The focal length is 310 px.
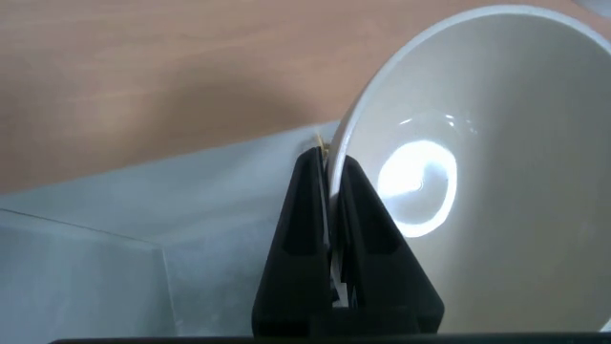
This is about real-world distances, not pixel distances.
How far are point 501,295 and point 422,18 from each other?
0.239m

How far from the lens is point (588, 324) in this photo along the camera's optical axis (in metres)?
0.122

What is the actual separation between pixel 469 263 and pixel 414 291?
11.5 centimetres

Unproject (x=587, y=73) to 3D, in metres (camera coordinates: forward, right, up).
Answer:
(0.119, 0.110, 0.040)

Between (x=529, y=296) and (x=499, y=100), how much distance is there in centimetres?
9.2

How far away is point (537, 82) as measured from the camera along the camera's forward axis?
0.438 feet

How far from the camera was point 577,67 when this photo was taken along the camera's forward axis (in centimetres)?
12.0

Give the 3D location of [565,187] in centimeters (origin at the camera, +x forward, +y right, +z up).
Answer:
(14.2, 12.1, -0.6)

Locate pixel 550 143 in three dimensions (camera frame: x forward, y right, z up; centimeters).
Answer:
(14.3, 11.5, 1.5)

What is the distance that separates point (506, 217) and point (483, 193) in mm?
16

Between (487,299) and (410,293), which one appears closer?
(410,293)

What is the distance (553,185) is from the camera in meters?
0.146

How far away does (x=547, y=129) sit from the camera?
14.2cm

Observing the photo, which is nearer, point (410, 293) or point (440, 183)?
point (410, 293)

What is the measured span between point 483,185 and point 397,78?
0.079 metres

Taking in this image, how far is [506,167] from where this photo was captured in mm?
158

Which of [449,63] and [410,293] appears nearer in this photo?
[410,293]

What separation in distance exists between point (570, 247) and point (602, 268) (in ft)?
0.044

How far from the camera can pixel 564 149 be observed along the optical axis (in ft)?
0.457

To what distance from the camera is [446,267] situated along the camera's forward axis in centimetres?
16.5

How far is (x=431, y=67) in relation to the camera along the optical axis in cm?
13.4
